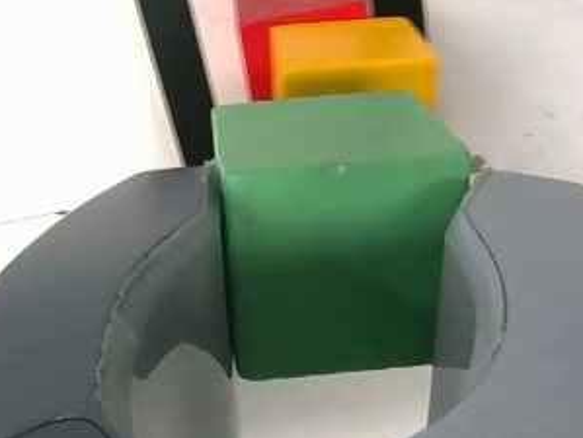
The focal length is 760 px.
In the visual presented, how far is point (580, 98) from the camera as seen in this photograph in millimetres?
299

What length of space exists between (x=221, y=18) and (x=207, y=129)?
0.139 ft

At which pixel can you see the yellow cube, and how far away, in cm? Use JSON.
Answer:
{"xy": [355, 63], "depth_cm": 19.6}

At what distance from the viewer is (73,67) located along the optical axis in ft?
0.890

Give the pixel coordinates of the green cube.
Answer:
(338,230)

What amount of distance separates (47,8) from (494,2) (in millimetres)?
156

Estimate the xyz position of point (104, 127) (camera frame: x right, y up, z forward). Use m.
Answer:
(-0.071, 0.035, 0.284)

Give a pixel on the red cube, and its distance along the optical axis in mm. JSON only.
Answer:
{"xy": [297, 4], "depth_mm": 238}

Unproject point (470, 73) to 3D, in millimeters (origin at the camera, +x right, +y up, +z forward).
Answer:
(65, 54, 289)

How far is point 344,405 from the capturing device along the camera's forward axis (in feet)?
1.204

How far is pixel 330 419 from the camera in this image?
1.216 ft

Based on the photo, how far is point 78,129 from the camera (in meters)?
0.283

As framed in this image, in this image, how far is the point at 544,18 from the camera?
11.09 inches

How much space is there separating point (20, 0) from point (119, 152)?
6.5 cm

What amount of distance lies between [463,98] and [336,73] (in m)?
0.112

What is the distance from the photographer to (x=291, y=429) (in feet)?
1.218

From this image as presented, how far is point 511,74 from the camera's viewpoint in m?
0.291
